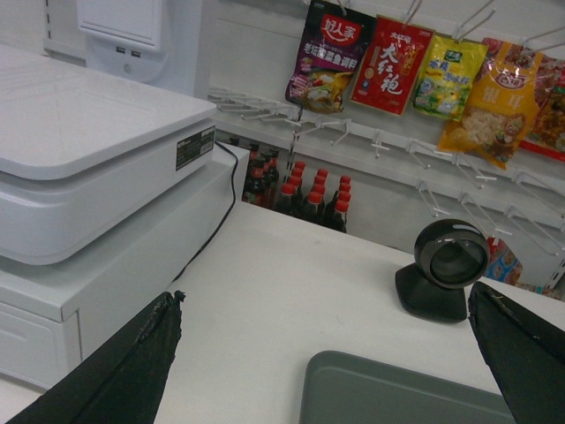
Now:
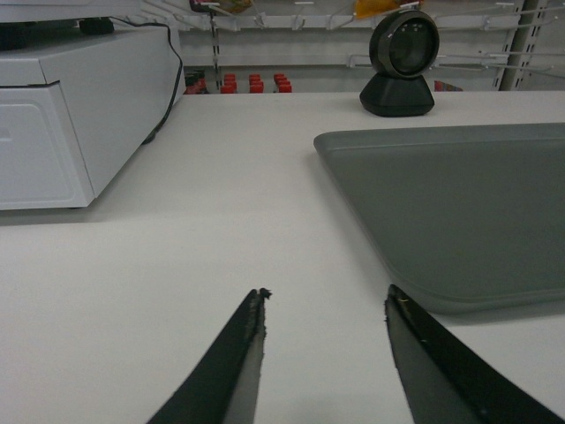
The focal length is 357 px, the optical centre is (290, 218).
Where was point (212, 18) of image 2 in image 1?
[301, 110]
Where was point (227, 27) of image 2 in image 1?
[312, 122]
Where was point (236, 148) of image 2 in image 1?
[245, 321]
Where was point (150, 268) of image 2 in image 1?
out of view
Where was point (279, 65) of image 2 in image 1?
[349, 168]
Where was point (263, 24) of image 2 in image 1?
[346, 129]
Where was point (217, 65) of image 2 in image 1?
[292, 151]
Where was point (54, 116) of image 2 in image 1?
[61, 340]
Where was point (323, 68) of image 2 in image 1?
[392, 182]
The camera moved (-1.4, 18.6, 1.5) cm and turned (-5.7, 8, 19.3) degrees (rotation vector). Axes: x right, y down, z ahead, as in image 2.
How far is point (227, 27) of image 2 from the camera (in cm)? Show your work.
In image 1: (312, 122)
Lens distortion: small
Without the rotation = (312, 122) rotated by (5.7, -8, -19.3) degrees = (222, 89)
Parallax in y = 89 - 27 = 62 px
Pixels from centre = 89 - 218 = -129 px
Depth = (focal length * move down - pixels from centre * move ahead) / parallax = (357 * 18.6 - (-129) * 1.5) / 62 = (6640.2 - (-193.5)) / 62 = 6833.7 / 62 = 110.2 cm
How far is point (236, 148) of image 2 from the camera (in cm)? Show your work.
In image 1: (245, 321)
Lens distortion: small
Without the rotation = (245, 321) rotated by (5.7, -8, -19.3) degrees = (227, 303)
Parallax in y = 303 - 148 = 155 px
Pixels from centre = 303 - 218 = 85 px
Depth = (focal length * move down - pixels from centre * move ahead) / parallax = (357 * 18.6 - 85 * 1.5) / 155 = (6640.2 - 127.5) / 155 = 6512.7 / 155 = 42.0 cm
